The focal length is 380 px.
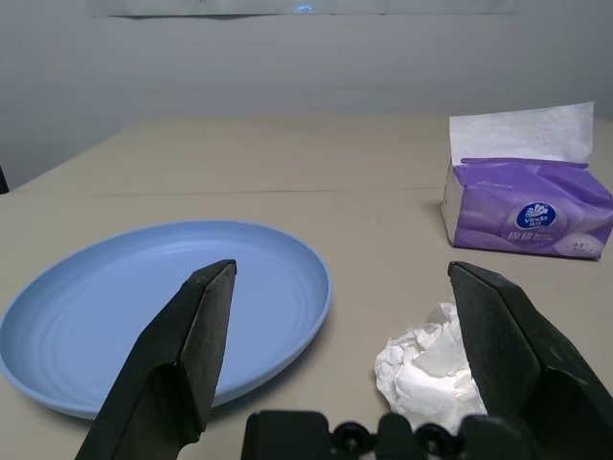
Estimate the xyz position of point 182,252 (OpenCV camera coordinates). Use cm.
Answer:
(-10.0, 1.6, 30.2)

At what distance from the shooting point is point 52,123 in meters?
1.32

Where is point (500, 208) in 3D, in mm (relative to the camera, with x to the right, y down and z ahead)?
(156, -20, 299)

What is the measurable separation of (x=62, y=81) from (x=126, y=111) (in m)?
0.22

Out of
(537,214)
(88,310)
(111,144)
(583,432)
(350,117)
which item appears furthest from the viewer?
(350,117)

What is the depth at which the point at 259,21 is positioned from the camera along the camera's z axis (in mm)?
1209

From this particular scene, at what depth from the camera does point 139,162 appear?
23.23 inches

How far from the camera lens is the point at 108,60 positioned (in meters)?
1.24

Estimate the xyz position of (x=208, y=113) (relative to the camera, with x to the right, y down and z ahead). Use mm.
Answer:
(-350, -429, 1342)

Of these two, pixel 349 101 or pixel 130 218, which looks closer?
pixel 130 218

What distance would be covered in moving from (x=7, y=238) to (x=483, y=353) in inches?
16.30

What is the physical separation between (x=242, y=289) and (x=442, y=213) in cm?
23.2

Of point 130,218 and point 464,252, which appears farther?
point 130,218

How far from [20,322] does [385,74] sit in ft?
4.35

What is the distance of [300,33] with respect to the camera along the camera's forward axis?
1.23 metres

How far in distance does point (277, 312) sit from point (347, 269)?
8.1 centimetres

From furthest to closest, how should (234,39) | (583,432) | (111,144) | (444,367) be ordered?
(234,39), (111,144), (444,367), (583,432)

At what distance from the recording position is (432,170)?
0.53 metres

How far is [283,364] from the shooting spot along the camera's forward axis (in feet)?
0.60

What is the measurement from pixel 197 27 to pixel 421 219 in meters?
1.16

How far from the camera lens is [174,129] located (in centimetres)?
84.4

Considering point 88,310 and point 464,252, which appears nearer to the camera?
point 88,310

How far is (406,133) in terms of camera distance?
0.78 m
